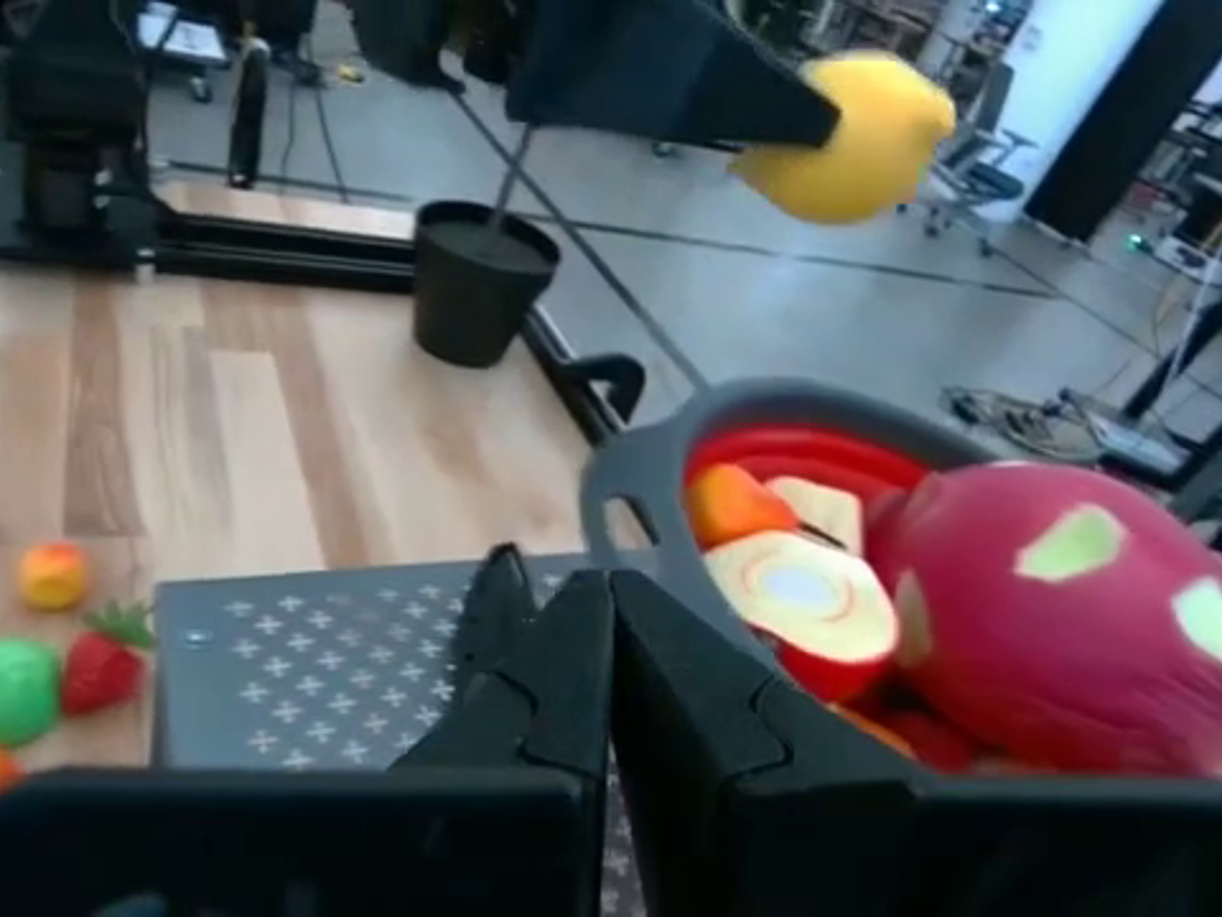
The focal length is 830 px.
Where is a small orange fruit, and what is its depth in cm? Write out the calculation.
Pixel: (52, 564)
Opposite edges: (53, 543), (53, 610)
Apparent span = 610 - 543 = 67 px
Real span ~ 3.1 cm
Depth = focal length * real span / apparent span = 830 * 3.1 / 67 = 38.4 cm
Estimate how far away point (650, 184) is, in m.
4.440
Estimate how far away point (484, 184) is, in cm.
362.2
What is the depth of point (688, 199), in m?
4.437
